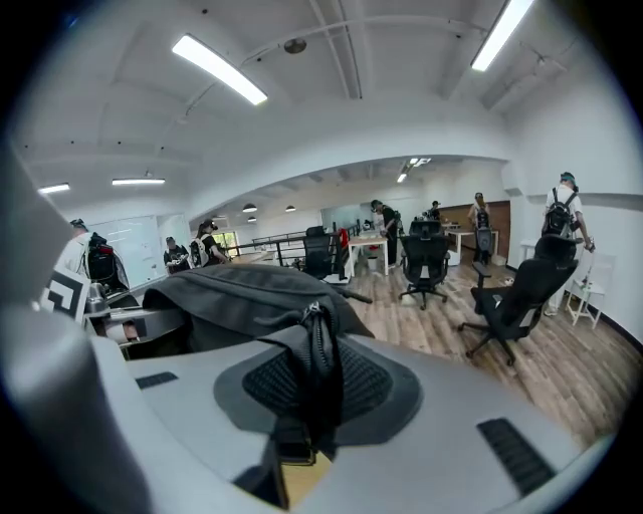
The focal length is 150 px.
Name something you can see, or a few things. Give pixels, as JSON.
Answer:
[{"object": "black strap", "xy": [319, 366]}]

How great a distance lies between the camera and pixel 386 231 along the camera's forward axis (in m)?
3.067

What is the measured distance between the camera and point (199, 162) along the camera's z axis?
10.117 feet

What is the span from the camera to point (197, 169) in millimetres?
3184

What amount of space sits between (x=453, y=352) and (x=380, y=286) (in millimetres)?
1611

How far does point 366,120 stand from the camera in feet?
6.619

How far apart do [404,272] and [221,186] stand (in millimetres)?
4267

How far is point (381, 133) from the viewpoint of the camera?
2.010 meters

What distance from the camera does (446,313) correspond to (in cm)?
145.8

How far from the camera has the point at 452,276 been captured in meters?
2.302

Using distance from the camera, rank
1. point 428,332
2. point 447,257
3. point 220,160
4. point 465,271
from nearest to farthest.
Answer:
point 428,332 < point 447,257 < point 465,271 < point 220,160

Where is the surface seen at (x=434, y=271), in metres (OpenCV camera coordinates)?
(1.253, 0.154, 1.502)

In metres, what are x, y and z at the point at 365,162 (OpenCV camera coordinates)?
(0.674, -1.603, 2.227)

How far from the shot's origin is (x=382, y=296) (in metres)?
2.173

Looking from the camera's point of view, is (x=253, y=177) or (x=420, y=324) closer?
(x=420, y=324)

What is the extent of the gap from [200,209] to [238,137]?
2.227 metres

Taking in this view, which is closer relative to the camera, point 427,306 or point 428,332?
point 428,332

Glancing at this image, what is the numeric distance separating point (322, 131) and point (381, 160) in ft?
3.912
